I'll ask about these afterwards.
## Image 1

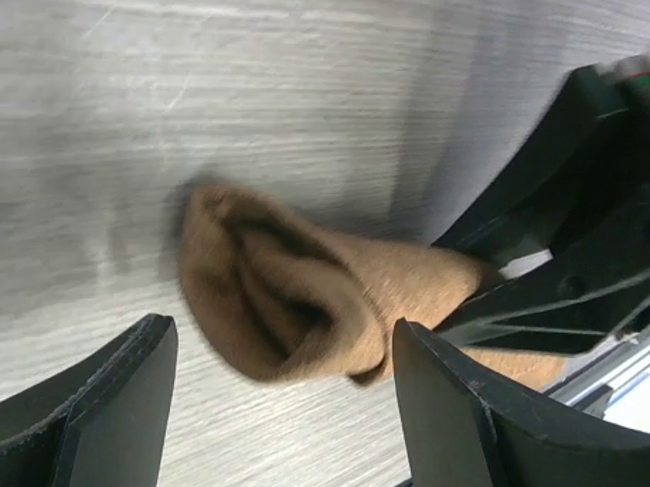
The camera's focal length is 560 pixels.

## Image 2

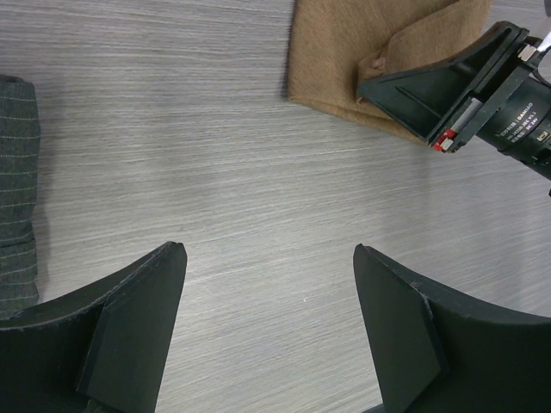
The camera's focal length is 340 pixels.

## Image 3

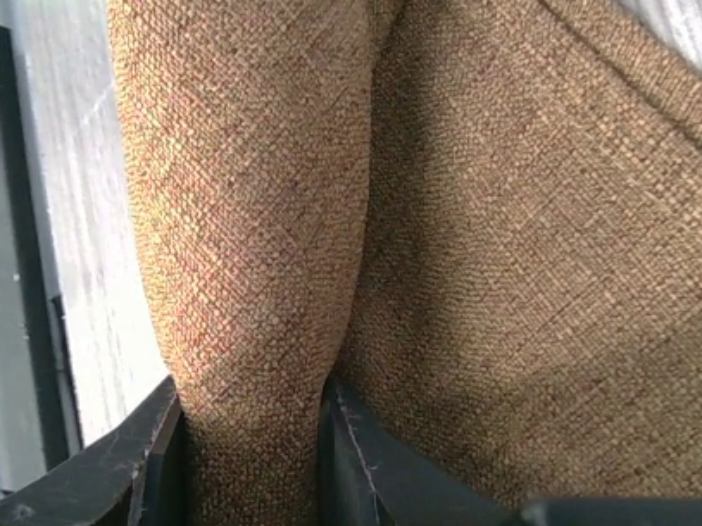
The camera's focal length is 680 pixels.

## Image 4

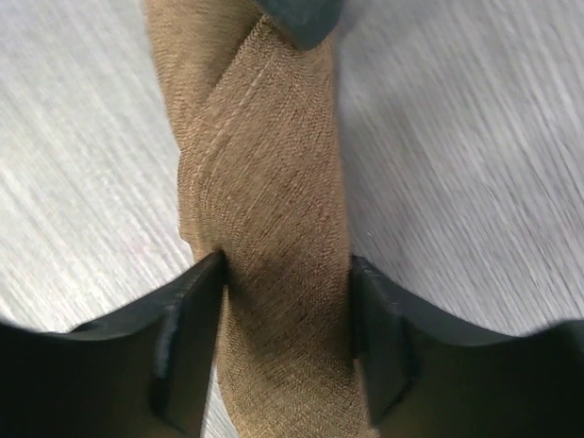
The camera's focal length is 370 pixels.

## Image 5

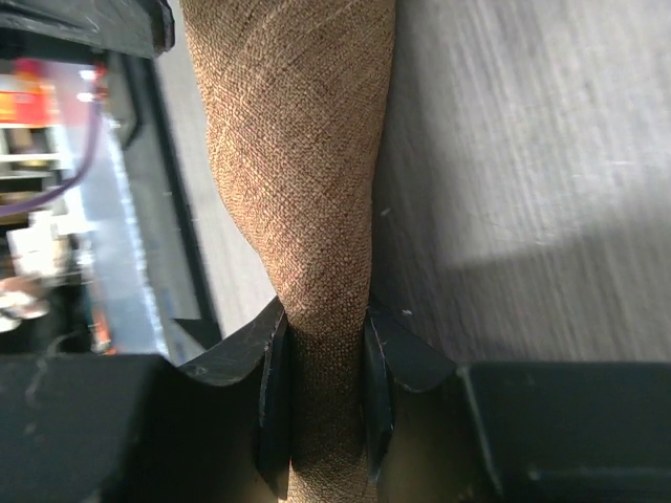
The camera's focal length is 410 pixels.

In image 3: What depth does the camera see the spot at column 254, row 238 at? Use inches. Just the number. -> 4.3
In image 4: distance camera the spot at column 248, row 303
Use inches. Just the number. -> 5.3
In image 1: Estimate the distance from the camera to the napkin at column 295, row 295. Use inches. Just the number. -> 6.5
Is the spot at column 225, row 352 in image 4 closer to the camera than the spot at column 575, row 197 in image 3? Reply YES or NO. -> NO
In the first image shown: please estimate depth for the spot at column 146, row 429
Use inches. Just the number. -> 4.5
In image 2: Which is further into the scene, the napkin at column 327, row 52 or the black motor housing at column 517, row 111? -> napkin
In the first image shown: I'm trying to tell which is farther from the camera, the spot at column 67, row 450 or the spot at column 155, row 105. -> spot at column 155, row 105
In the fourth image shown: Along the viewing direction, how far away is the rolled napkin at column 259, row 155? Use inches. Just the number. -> 4.8
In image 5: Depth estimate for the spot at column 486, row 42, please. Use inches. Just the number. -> 3.9
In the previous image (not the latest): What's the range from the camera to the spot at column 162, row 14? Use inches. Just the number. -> 5.0
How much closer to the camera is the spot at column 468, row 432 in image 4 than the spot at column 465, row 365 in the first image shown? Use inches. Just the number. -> 1.9
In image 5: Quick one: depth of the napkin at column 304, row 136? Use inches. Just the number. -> 4.0
